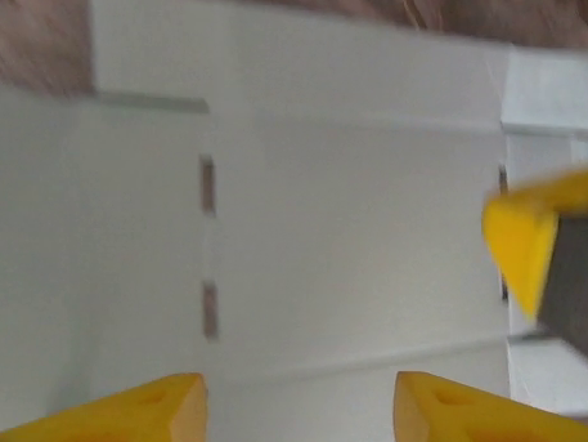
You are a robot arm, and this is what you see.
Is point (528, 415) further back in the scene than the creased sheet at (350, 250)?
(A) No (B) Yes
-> A
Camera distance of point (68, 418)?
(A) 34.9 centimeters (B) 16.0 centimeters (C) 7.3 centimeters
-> C
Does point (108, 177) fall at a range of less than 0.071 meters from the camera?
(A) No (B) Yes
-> A
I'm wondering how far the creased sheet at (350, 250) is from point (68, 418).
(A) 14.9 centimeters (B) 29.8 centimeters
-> A
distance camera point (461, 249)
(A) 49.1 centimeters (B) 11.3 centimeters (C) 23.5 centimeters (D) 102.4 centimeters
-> C
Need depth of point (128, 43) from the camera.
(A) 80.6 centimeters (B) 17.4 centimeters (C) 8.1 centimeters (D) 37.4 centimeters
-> B
